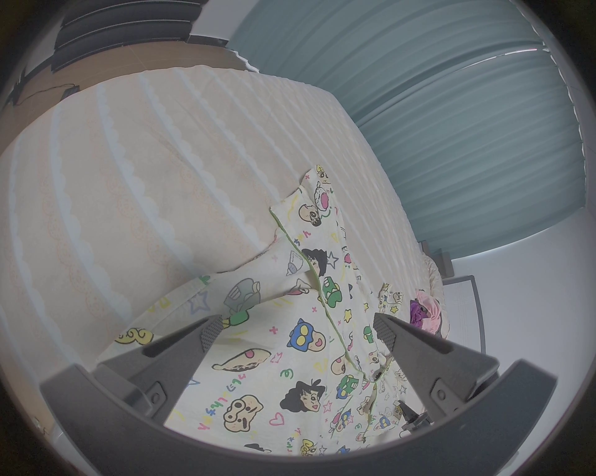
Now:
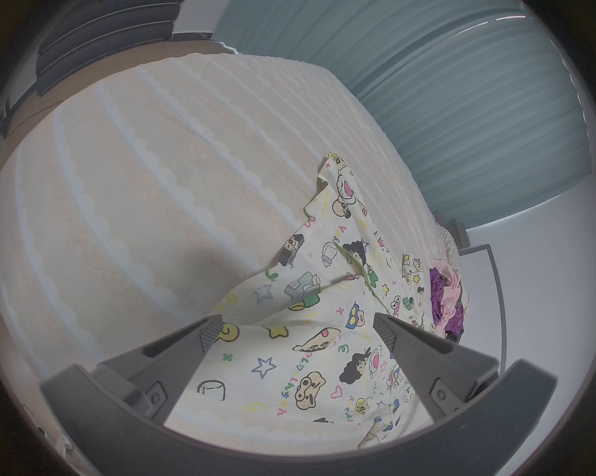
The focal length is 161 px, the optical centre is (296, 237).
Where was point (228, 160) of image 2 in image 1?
[213, 193]
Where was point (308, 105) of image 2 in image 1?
[305, 133]
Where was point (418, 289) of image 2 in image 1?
hidden
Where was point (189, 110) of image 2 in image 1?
[182, 133]
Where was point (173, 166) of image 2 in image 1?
[158, 196]
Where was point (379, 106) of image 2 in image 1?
[378, 135]
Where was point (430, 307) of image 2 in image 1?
hidden
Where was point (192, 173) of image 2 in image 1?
[176, 205]
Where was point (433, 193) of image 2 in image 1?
[422, 223]
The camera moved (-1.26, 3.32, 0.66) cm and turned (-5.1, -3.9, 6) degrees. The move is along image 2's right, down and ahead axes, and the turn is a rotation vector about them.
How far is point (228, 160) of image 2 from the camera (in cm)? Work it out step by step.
Same point in image 1: (213, 193)
Lens distortion: too large to triangulate
Depth by eye ≈ 17.2 cm
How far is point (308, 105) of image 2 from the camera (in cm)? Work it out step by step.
Same point in image 1: (305, 133)
Lens distortion: too large to triangulate
Depth by eye ≈ 34.1 cm
